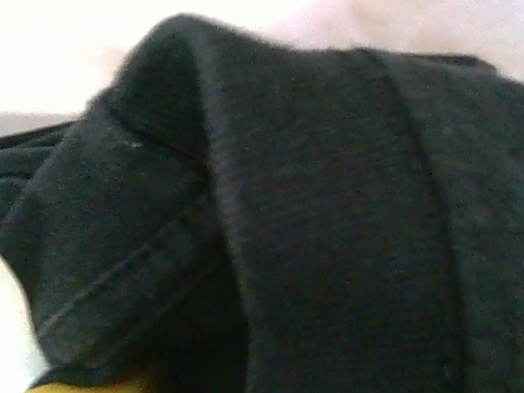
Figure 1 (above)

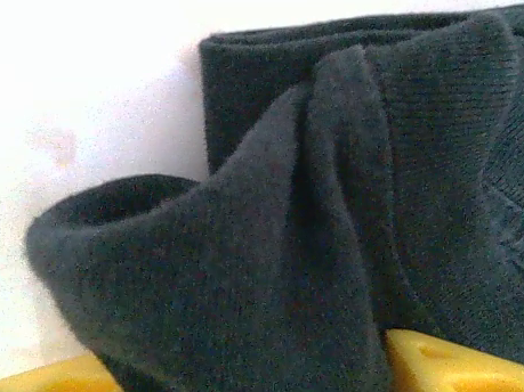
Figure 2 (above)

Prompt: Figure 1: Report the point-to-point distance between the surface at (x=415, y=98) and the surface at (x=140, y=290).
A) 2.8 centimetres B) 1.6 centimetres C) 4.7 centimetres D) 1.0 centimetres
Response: C

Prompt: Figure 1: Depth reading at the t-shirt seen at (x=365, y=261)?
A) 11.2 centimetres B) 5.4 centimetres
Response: B

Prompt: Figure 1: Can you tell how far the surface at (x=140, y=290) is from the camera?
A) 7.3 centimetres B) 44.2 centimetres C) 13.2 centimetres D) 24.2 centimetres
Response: A

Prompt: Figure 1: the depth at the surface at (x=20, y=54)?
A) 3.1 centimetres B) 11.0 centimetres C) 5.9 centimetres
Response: B

